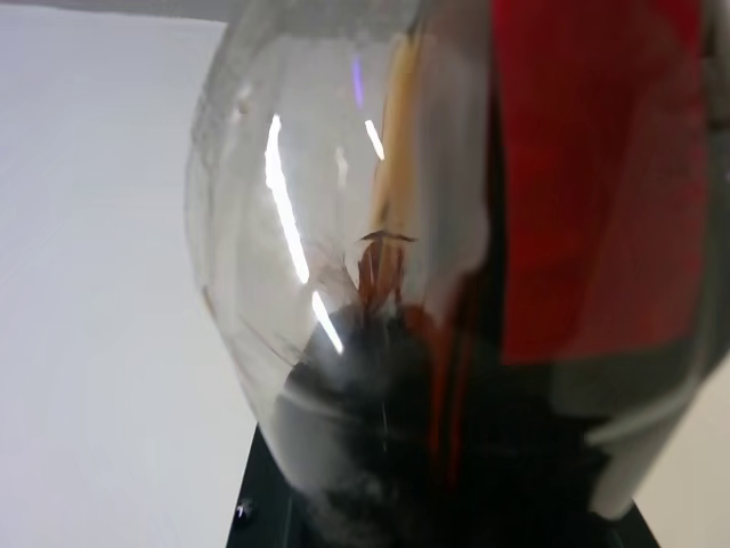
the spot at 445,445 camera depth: 0.11 m.
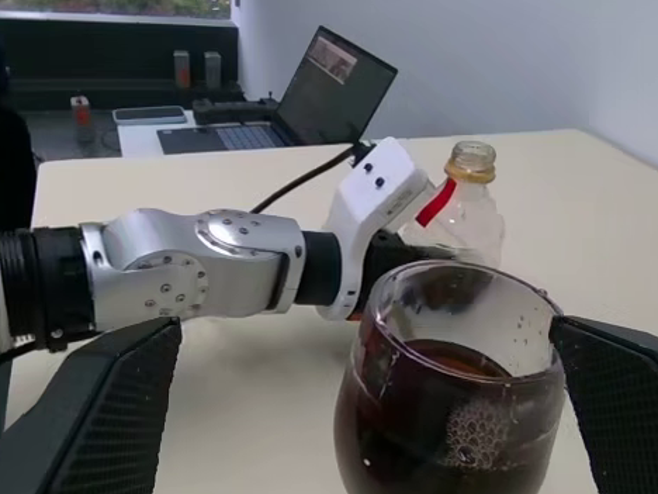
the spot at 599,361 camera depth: 0.09 m.
